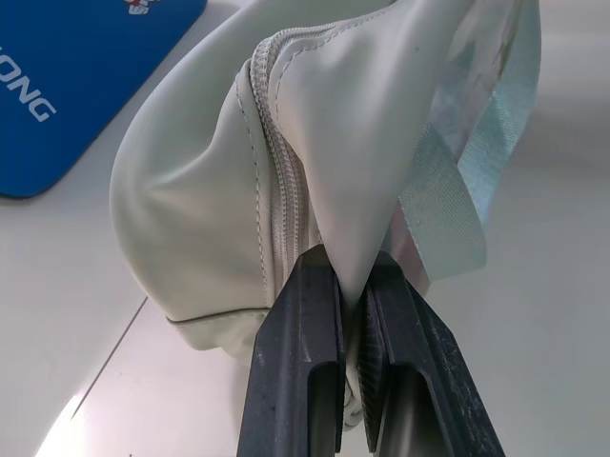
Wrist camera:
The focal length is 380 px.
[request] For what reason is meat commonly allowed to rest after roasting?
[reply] Resting allows the juices to redistribute, so that the meat remains moist when it is carved.
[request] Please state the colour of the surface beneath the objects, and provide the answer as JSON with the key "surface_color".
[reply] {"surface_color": "white"}
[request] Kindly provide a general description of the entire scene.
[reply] A dark two-fingered gripper is pinching a soft, pale item with a zipper and stitched seams. A blue object with rounded corners and white lettering lies at the upper left. Light reflects off the surface at the lower left.
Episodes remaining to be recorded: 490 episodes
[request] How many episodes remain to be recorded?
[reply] 490 episodes
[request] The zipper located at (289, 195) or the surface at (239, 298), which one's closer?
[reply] zipper located at (289, 195)
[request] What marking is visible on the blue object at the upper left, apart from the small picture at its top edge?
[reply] White lettering, including "ONG"
